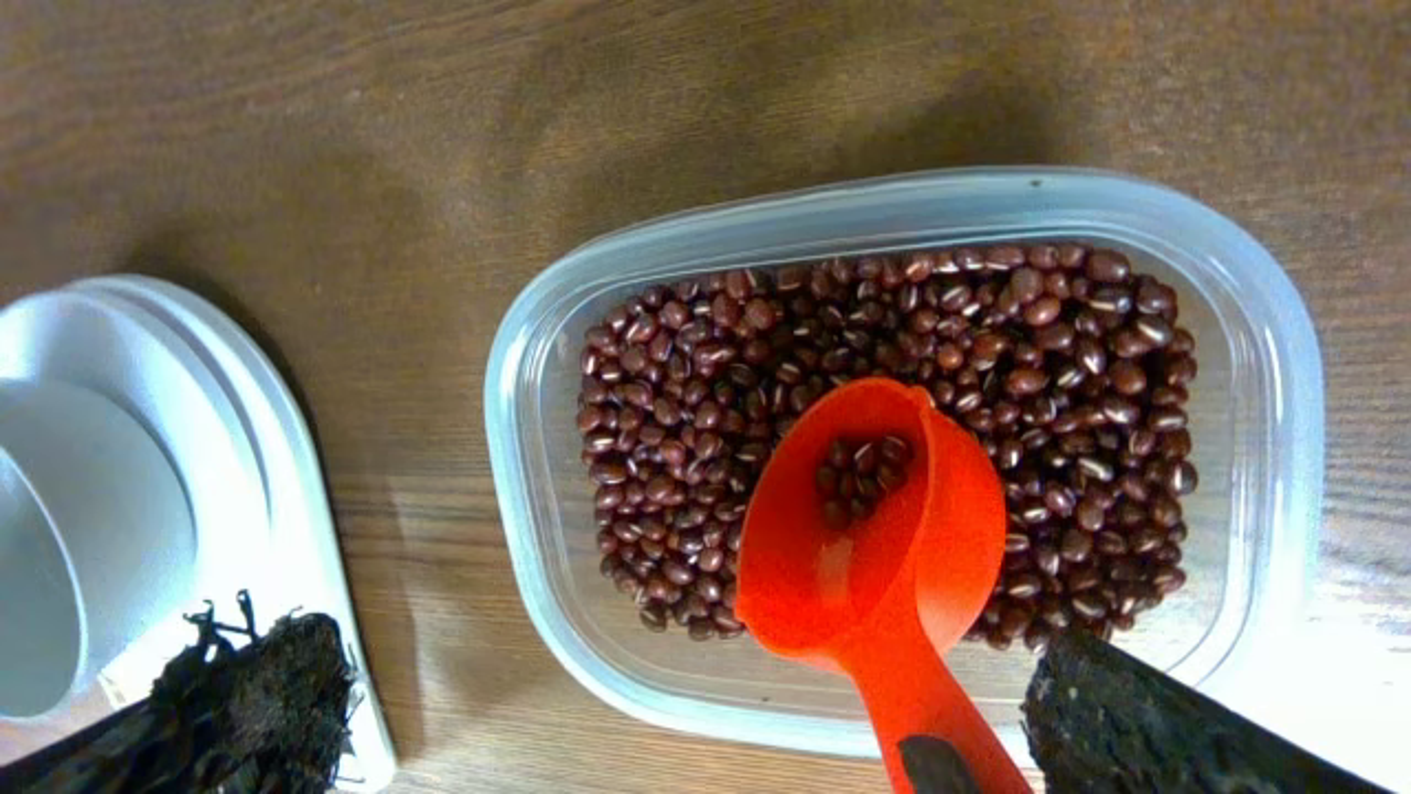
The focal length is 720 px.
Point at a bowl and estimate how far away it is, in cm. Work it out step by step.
Position in the image: (95, 514)
Endpoints: (98, 395), (98, 671)
Size in pixels = 671 - 395 = 276 px
True size ≈ 9.1 cm
Depth = focal length · true size / size in pixels = 720 · 9.1 / 276 = 23.7 cm
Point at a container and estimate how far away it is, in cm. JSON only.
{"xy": [717, 691], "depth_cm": 17.0}
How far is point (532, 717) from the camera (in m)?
0.283
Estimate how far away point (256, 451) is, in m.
0.257
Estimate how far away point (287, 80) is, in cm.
25.0
